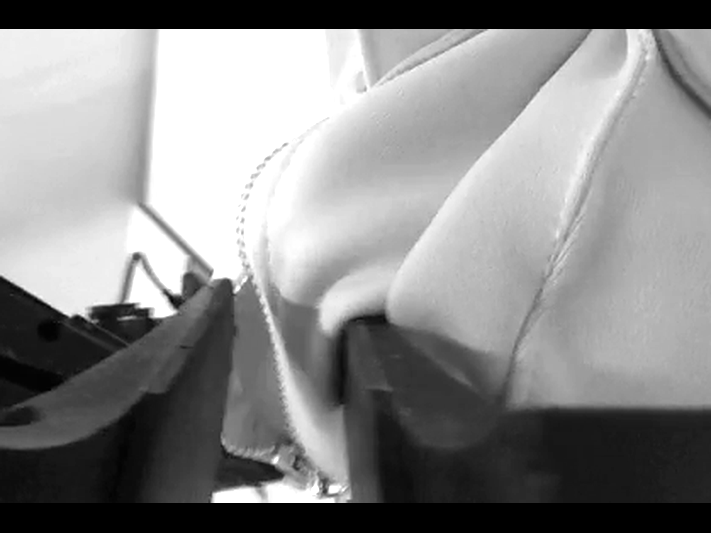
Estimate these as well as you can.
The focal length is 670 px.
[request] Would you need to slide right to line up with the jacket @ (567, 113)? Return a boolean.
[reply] True
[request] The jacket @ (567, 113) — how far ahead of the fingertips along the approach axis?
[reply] 0.016 metres.
